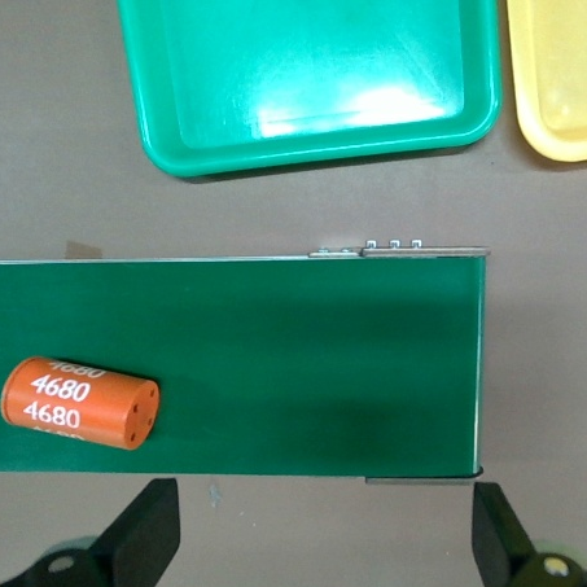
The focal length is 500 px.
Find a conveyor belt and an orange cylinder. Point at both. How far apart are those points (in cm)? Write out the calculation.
Conveyor belt: pixel (296, 364), depth: about 33.0 cm
Orange cylinder: pixel (80, 403), depth: about 30.6 cm
Offset across the image: about 13.1 cm
Depth offset = 33.0 - 30.6 = 2.4 cm
Distance = sqrt(offset across the image^2 + depth offset^2) = sqrt(13.1^2 + 2.4^2) = 13.3 cm
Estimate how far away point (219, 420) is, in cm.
33.9
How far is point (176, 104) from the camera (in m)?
0.369
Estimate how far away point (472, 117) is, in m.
0.346
